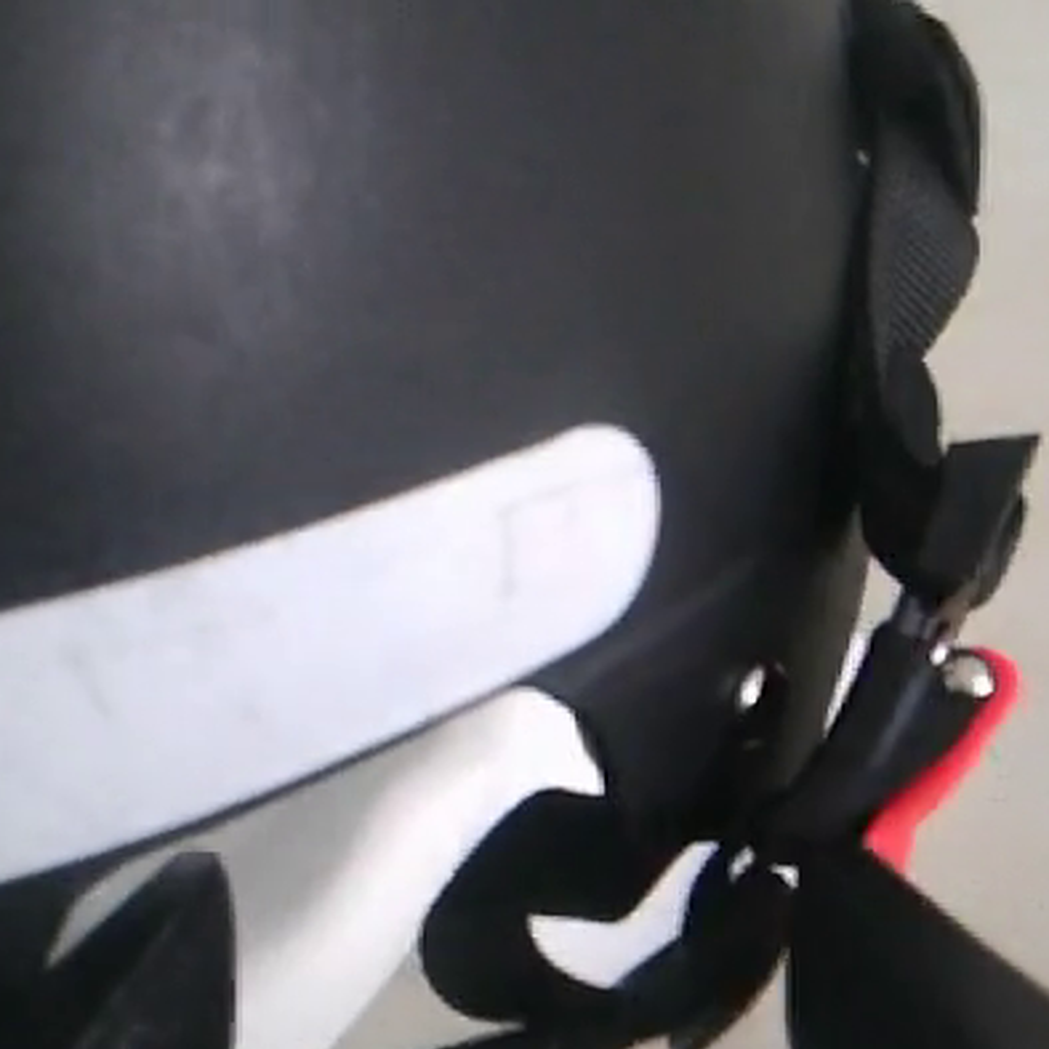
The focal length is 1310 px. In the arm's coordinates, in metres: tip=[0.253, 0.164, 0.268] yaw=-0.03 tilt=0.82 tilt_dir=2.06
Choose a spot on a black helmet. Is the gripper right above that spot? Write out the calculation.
Black helmet: pixel (193, 267)
Going straight down, the gripper lands at: (979, 1008)
Gap right in the image ≈ 0.007 m, after correcting for the viewing angle (in raw pixels, the point is left of the landing spot)
Gap up in the image ≈ 0.035 m
Image right, in the arm's axes = (cos(yaw), sin(yaw)) = (cos(-0.03), sin(-0.03)) = (1.000, -0.030)
Image up, in the arm's axes = (-sin(yaw), cos(yaw)) = (0.030, 1.000)
Move = gap right * image right + gap up * image up = 0.007 * (1.000, -0.030) + 0.035 * (0.030, 1.000) = (0.008, 0.035) m
Target = tip + move = (0.253, 0.164) + (0.008, 0.035) = (0.261, 0.199) m
Distance to move = sqrt(0.008^2 + 0.035^2) = 0.036 m
Lined up (within 0.02 m)? 0.036 >= 0.02, so no
